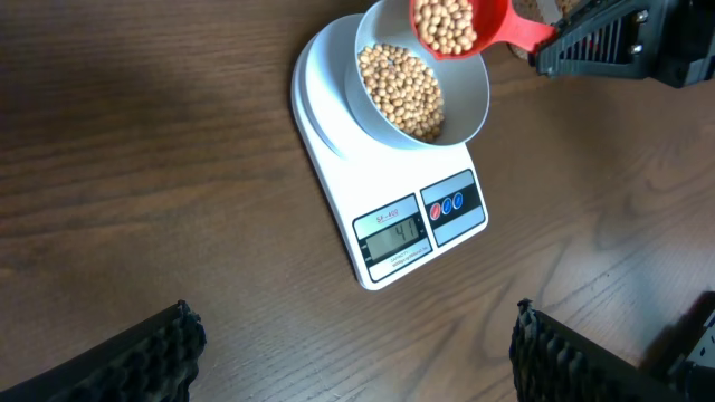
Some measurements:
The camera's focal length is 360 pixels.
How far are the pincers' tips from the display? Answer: The straight-line distance between the gripper tips and the display is 0.220 metres.
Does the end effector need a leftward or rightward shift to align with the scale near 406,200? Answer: Measured against the claw, the scale lies right.
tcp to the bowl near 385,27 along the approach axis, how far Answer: Along the tool axis, the bowl near 385,27 sits beyond the tool tip by 0.256 metres.
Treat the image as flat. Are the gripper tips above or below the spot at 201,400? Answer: The gripper tips appear above the spot at 201,400 in the image.
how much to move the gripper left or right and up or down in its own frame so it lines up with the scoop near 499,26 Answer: Aligning the claw with the scoop near 499,26 in the end effector's frame takes 0.092 metres right and 0.071 metres up.
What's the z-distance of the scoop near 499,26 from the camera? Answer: The camera depth at the scoop near 499,26 is 0.237 metres.
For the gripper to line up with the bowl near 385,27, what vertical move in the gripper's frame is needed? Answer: In the gripper frame, the vertical correction needed to align with the bowl near 385,27 is 0.070 metres up.
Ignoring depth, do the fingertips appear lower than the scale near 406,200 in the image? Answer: Yes.
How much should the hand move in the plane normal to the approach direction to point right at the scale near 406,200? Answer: In the gripper's own frame, pointing the fingers straight at the scale near 406,200 calls for a shift of 0.040 metres right and 0.067 metres down.
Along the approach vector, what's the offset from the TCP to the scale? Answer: Measured along the approach axis, the fingertips are short of the scale by 0.214 metres.
